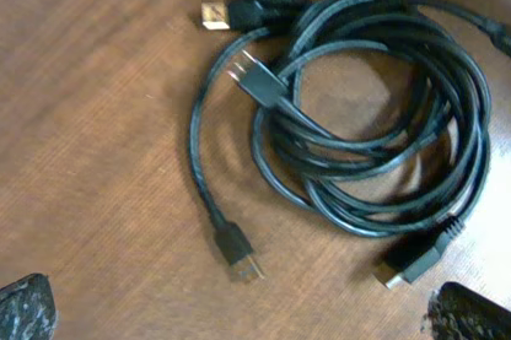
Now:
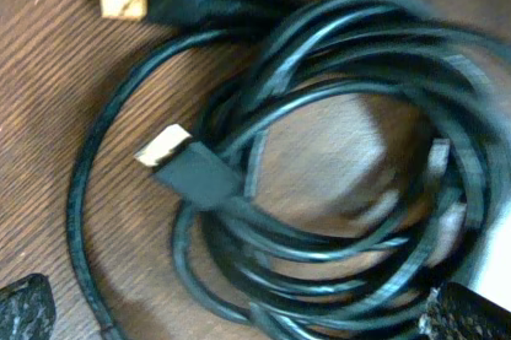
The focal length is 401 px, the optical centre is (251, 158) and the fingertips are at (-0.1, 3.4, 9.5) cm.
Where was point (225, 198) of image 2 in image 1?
[278, 97]
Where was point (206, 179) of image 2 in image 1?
[267, 86]
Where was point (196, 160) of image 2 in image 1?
[260, 73]
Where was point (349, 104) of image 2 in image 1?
[360, 67]
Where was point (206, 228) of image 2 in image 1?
[272, 133]
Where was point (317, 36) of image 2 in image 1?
[325, 15]
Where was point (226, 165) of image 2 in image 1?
[279, 80]
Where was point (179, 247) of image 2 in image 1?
[256, 139]
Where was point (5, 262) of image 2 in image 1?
[150, 173]
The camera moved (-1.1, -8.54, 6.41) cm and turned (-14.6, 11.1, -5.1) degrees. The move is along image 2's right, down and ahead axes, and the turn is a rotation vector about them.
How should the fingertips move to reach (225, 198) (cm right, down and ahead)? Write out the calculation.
Same point in image 1: (278, 97)
Lens distortion: small
Without the rotation = (278, 97) rotated by (14.6, -11.1, 5.1) degrees = (209, -16)
Parallax in y = -16 - 198 = -214 px
Pixels from centre = -16 - 158 = -174 px
Depth = (focal length · move down - pixels from centre · move ahead) / parallax = (401 · (-8.54) - (-174) · 6.41) / (-214) = (-3424.54 - (-1115.34)) / (-214) = -2309.2 / (-214) = 10.8 cm
Right of the camera = (x - centre x) · depth / focal length = (225 - 251) · 10.8 / 401 = -0.7 cm
Down from the camera = (y - centre y) · depth / focal length = (198 - 158) · 10.8 / 401 = 1.1 cm
Offset = (right, down, depth) - fingertips = (-0.7, 1.1, 10.8) - (-0.1, 3.4, 9.5) = (-0.6, -2.3, 1.3) cm
Would closing now pinch that exact spot? no
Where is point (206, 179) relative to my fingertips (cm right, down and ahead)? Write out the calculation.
Same point in image 1: (267, 86)
Lens distortion: small
Without the rotation = (267, 86) rotated by (14.6, -11.1, 5.1) degrees = (198, -30)
Parallax in y = -30 - 179 = -209 px
Pixels from centre = -30 - 158 = -188 px
Depth = (focal length · move down - pixels from centre · move ahead) / parallax = (401 · (-8.54) - (-188) · 6.41) / (-209) = (-3424.54 - (-1205.08)) / (-209) = -2219.46 / (-209) = 10.6 cm
Right of the camera = (x - centre x) · depth / focal length = (206 - 251) · 10.6 / 401 = -1.2 cm
Down from the camera = (y - centre y) · depth / focal length = (179 - 158) · 10.6 / 401 = 0.6 cm
Offset = (right, down, depth) - fingertips = (-1.2, 0.6, 10.6) - (-0.1, 3.4, 9.5) = (-1.1, -2.8, 1.1) cm
Would closing now pinch that exact spot? no
